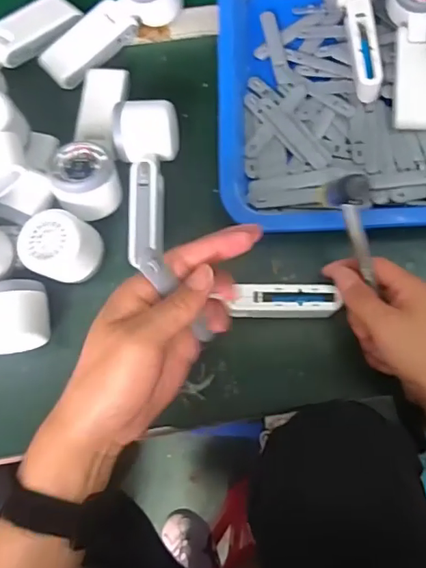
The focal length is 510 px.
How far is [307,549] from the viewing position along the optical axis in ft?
1.291

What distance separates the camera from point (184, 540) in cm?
99.9

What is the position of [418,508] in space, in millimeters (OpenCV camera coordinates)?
(155, 168, 380)

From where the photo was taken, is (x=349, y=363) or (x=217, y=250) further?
(x=349, y=363)

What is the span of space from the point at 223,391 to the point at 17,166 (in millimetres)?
261

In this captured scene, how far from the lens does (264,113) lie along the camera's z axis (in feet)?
1.678

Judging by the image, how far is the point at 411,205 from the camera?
0.468 meters

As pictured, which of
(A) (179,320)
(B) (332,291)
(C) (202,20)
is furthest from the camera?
(C) (202,20)

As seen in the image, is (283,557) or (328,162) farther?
(328,162)

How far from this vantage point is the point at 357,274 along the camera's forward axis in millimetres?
418

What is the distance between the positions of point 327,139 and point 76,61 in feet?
0.902

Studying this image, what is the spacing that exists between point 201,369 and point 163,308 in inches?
7.09

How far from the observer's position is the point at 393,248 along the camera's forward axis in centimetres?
47.6

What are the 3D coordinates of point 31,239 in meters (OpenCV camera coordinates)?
(-0.157, -0.041, 0.465)

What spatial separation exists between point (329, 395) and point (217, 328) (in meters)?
0.179

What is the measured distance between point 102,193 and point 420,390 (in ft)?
1.098

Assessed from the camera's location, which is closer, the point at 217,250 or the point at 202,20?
the point at 217,250

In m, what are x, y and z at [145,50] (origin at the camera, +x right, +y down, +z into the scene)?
(-0.073, -0.258, 0.556)

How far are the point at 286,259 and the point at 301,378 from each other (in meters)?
0.115

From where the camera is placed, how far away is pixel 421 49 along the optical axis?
1.563 ft

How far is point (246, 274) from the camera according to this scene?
49.1 cm

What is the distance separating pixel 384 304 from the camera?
1.320ft

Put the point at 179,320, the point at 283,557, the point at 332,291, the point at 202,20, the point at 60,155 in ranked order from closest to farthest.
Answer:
the point at 179,320
the point at 283,557
the point at 332,291
the point at 60,155
the point at 202,20
